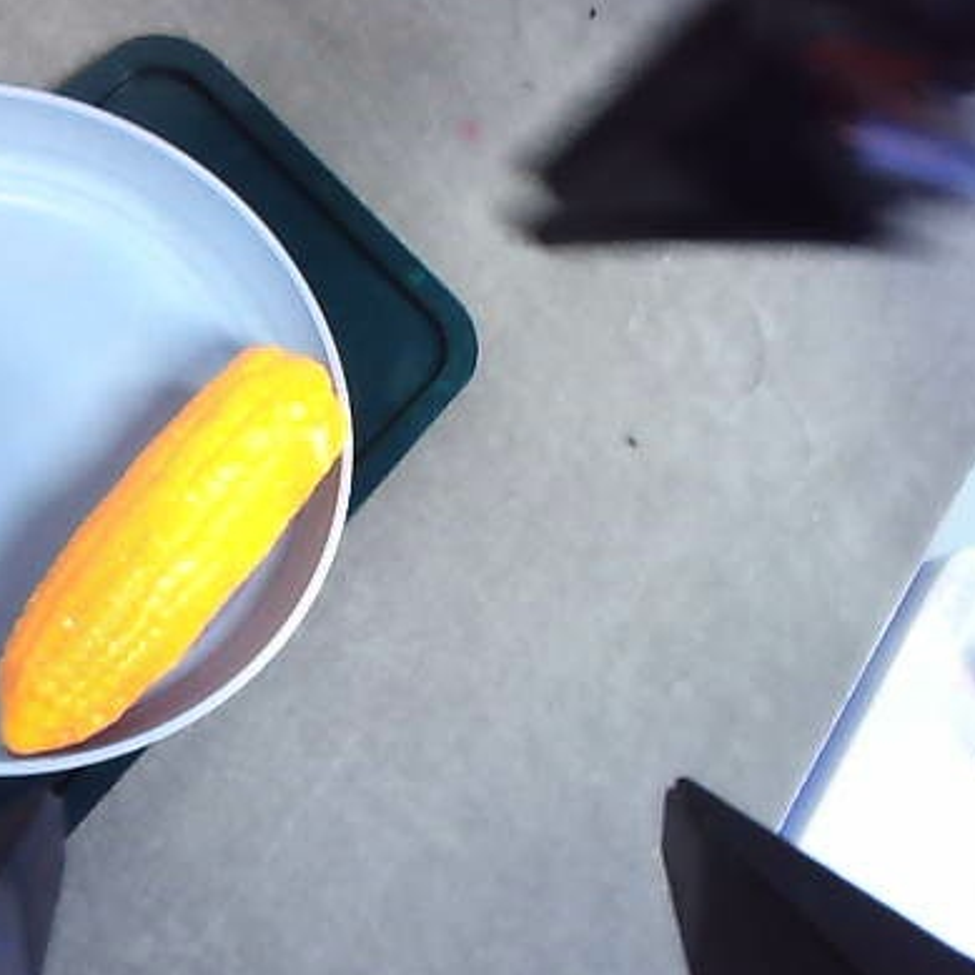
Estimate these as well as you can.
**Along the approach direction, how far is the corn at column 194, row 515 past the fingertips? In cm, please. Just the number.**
18.3

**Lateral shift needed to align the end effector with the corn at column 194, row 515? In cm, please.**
4.7 to the left

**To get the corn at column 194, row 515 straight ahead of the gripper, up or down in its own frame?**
down

